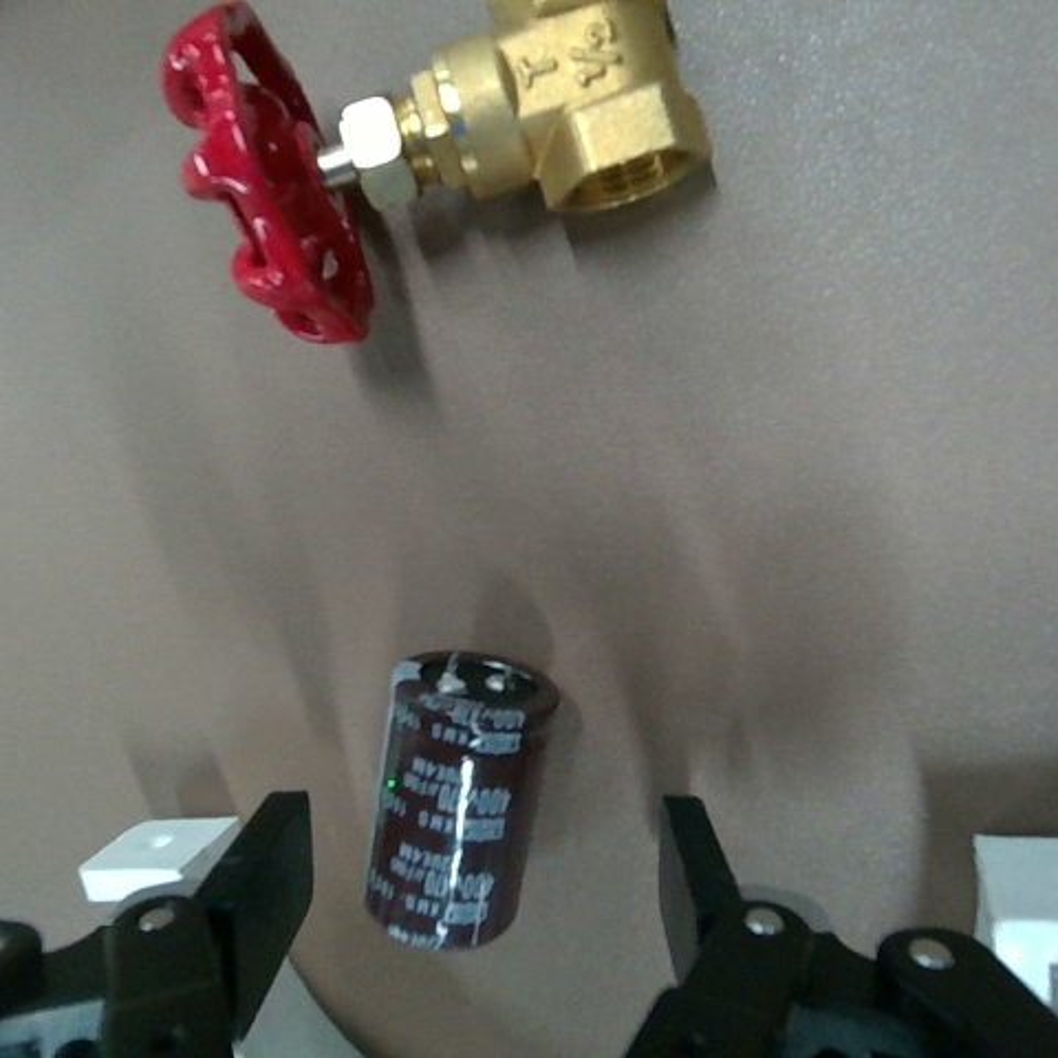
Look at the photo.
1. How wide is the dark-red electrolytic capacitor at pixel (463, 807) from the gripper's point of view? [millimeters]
The dark-red electrolytic capacitor at pixel (463, 807): about 28mm.
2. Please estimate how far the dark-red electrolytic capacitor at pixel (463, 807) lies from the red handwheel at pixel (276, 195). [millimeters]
101mm or so.
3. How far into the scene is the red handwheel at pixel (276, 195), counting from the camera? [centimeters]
12.2cm.
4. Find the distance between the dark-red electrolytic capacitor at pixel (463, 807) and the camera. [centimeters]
Roughly 14.6cm.
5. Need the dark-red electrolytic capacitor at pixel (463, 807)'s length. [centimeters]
5.3cm.
